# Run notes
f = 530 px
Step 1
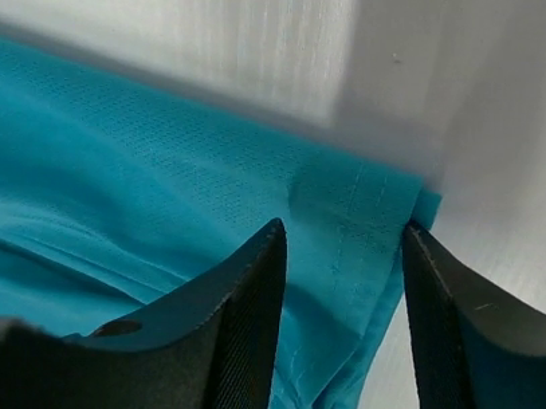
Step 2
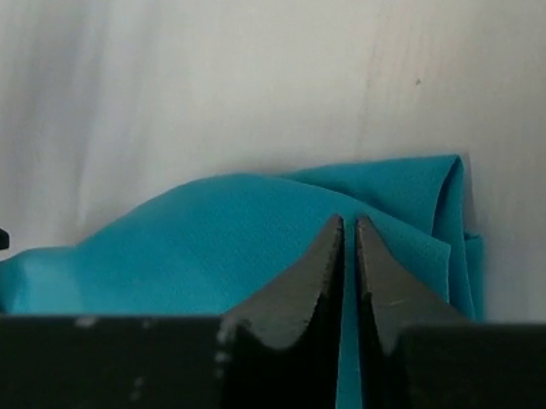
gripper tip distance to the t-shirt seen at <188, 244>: 3 in.
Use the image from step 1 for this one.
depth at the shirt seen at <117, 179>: 7 in.
